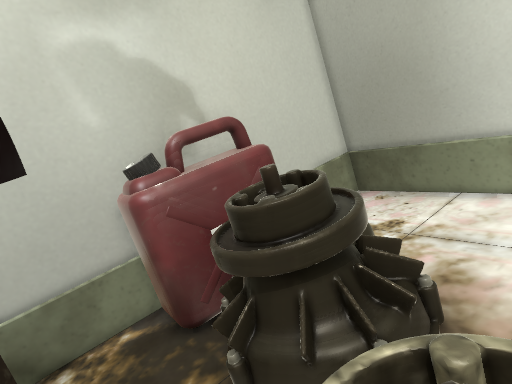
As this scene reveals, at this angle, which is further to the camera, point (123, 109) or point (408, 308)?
point (123, 109)

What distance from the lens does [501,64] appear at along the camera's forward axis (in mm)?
517

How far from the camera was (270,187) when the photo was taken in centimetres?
34.5

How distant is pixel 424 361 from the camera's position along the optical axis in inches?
5.22

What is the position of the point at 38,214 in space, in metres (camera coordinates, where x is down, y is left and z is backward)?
(0.032, 0.312, -0.489)

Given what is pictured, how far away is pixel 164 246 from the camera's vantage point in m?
0.448

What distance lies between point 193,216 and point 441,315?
1.027 ft

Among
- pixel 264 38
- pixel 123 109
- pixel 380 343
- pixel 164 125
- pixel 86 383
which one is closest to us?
pixel 380 343

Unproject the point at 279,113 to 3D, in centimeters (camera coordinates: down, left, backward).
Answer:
(-16.5, -4.9, -71.6)

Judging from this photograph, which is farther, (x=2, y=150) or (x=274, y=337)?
(x=274, y=337)

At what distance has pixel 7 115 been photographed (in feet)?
1.532

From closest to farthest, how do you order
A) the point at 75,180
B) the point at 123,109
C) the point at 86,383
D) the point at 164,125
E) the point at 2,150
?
the point at 2,150 → the point at 86,383 → the point at 75,180 → the point at 123,109 → the point at 164,125

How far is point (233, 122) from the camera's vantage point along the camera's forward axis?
1.809 feet

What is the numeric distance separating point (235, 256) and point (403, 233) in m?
0.365

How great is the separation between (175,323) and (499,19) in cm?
65.9

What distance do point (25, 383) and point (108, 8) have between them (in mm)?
566

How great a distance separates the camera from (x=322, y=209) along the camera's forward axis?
317 mm

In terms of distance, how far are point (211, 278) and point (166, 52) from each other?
38.7 cm

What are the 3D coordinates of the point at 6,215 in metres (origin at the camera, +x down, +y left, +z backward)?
(0.032, 0.344, -0.468)

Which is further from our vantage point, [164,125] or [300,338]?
[164,125]

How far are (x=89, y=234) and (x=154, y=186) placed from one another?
0.523 feet

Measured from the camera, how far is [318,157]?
0.778 metres

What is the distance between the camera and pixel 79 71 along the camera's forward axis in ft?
1.683
